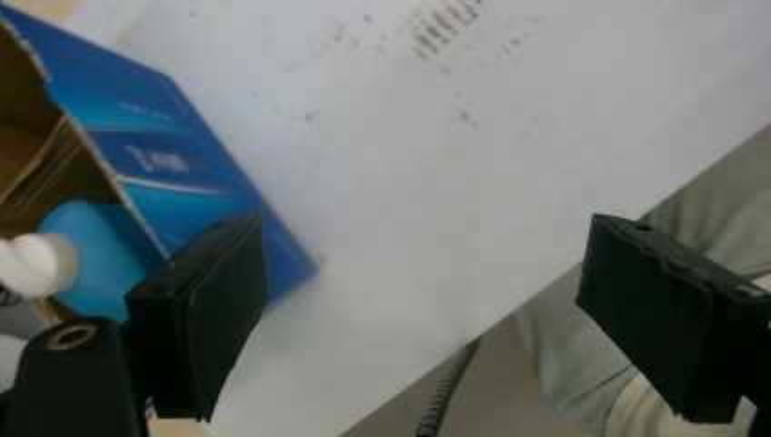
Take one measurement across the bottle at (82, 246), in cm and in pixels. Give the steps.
Physical size ≈ 5.8 cm
Edges: (65, 303), (96, 204)
Size in pixels = √((96 - 65)² + (303 - 204)²) = 104 px
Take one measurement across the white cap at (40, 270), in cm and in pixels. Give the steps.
Physical size ≈ 3.2 cm
Edges: (40, 233), (40, 295)
Size in pixels = 295 - 233 = 62 px
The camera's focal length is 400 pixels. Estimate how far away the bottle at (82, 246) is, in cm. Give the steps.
Distance = focal length × physical size / size in pixels = 400 × 5.8 / 104 = 22.3 cm
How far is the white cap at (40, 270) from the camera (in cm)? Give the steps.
Distance = focal length × physical size / size in pixels = 400 × 3.2 / 62 = 20.6 cm
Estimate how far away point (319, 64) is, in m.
0.36
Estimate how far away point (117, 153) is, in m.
0.23
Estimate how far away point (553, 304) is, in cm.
47.0
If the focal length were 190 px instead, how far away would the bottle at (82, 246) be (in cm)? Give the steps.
Distance = focal length × physical size / size in pixels = 190 × 5.8 / 104 = 10.6 cm
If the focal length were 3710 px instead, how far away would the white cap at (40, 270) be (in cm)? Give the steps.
Distance = focal length × physical size / size in pixels = 3710 × 3.2 / 62 = 191.5 cm
